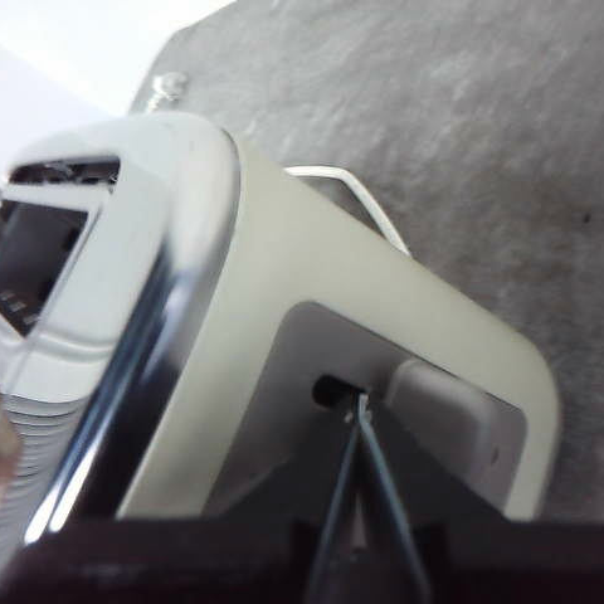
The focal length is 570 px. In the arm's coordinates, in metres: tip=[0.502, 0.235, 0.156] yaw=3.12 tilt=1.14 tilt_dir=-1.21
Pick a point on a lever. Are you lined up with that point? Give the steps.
Lever: at (324, 391)
Going straight down, the gripper lands at: (589, 553)
Offset right in the picture ≈ -0.008 m
Offset up in the picture ≈ 0.011 m
Picture right, in the arm's axes = (cos(yaw), sin(yaw)) = (cos(3.12), sin(3.12)) = (-1.000, 0.022)
Picture up, in the arm's axes = (-sin(yaw), cos(yaw)) = (-0.022, -1.000)
Move = offset right × picture right + offset up × picture up = -0.008 × (-1.000, 0.022) + 0.011 × (-0.022, -1.000) = (0.008, -0.011) m
New position = tip + move = (0.502, 0.235) + (0.008, -0.011) = (0.510, 0.224) m
Distance to move = √(0.008² + (-0.011)²) = 0.014 m
Lined up (within 0.02 m)? 0.014 < 0.02, so yes
